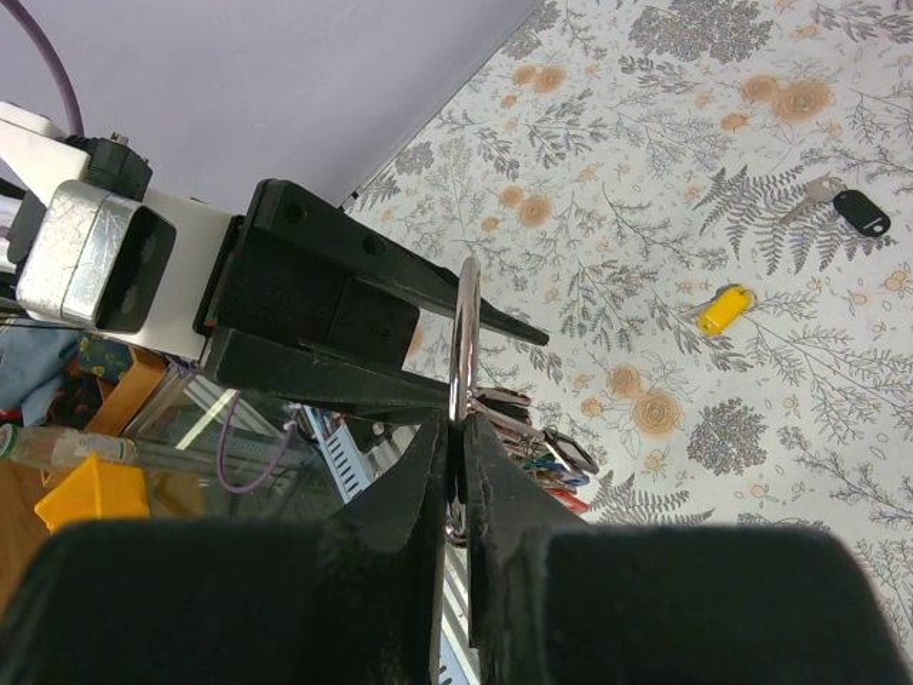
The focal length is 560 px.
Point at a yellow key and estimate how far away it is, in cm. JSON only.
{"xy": [733, 300], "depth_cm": 46.9}
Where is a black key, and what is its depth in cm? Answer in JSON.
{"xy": [863, 214], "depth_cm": 44.0}
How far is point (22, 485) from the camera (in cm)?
84.1
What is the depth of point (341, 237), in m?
0.216
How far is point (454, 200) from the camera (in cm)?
68.3
